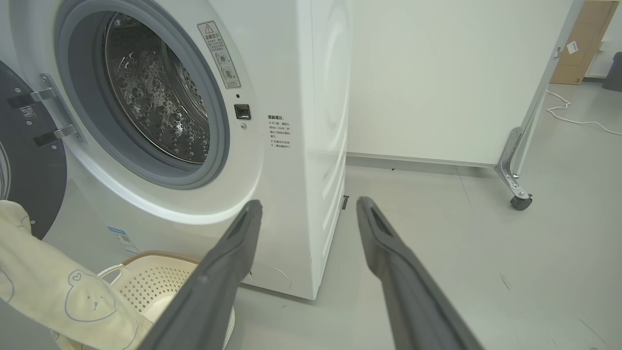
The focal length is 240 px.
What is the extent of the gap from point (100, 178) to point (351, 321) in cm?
63.3

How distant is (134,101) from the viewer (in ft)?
1.620

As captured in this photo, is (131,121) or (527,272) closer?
(131,121)

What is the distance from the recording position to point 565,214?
0.772 meters

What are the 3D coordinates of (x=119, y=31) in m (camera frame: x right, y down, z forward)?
(-0.350, -0.263, 0.432)

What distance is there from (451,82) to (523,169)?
552mm

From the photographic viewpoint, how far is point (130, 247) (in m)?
0.665

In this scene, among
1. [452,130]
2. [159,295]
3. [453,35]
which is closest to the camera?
[159,295]

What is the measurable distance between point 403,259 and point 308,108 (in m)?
0.258

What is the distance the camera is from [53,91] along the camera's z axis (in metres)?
0.415

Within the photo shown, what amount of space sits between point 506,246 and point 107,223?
1.104 m

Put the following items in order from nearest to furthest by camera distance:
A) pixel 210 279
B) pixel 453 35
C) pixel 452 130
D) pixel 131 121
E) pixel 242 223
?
pixel 210 279 → pixel 242 223 → pixel 131 121 → pixel 453 35 → pixel 452 130

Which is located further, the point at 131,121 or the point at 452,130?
the point at 452,130

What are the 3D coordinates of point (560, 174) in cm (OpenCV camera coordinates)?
(103.0, 0.3, 94.9)

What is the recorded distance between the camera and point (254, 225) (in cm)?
9.6

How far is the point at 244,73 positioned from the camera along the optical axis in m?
0.305

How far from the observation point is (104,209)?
58.3 centimetres

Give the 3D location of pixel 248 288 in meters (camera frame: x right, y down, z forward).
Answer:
(-0.154, 0.291, 0.610)

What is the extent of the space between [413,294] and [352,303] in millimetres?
577

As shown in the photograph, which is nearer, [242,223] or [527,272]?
[242,223]

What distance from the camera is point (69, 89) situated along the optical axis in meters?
0.406

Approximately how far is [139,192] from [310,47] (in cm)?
48.1

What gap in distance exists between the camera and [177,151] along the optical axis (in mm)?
509
